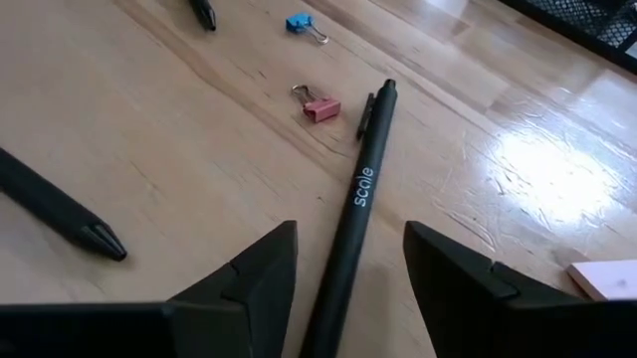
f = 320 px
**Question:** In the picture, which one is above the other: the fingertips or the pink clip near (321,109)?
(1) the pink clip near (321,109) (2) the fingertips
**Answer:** 1

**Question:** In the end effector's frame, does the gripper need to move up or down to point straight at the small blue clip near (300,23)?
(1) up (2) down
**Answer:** 1

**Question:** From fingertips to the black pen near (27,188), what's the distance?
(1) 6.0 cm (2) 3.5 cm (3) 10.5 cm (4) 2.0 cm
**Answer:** 3

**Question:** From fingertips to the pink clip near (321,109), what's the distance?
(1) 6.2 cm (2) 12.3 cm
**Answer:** 1

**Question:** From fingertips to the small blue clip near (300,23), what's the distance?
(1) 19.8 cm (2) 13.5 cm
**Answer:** 2

